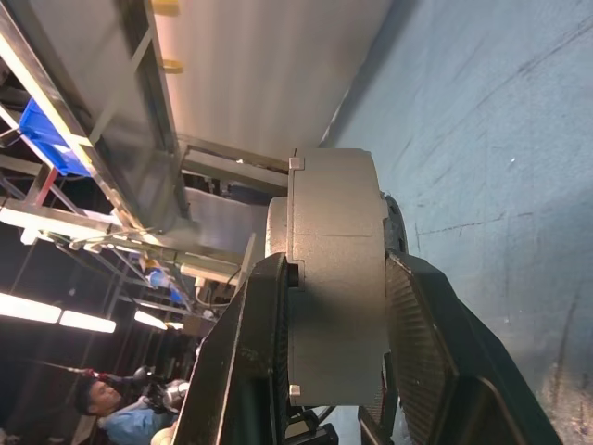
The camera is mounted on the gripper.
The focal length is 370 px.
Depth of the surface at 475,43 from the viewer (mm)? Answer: 274 mm
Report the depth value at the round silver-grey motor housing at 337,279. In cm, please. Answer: 9.3 cm
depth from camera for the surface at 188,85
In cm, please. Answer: 88.9 cm
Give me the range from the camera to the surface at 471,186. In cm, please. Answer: 23.1 cm
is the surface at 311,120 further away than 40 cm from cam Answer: yes
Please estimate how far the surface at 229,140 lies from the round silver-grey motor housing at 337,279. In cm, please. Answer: 99.3 cm
